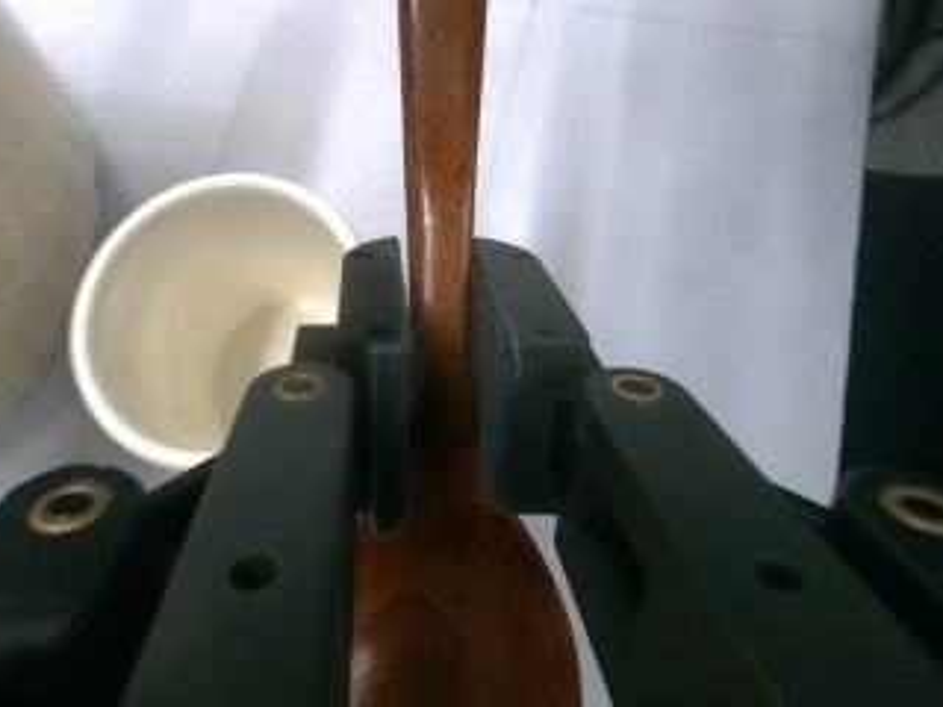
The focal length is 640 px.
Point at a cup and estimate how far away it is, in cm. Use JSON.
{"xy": [193, 334], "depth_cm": 16.9}
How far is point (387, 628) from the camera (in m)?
0.096
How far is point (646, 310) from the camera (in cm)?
18.9
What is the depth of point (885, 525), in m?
0.060
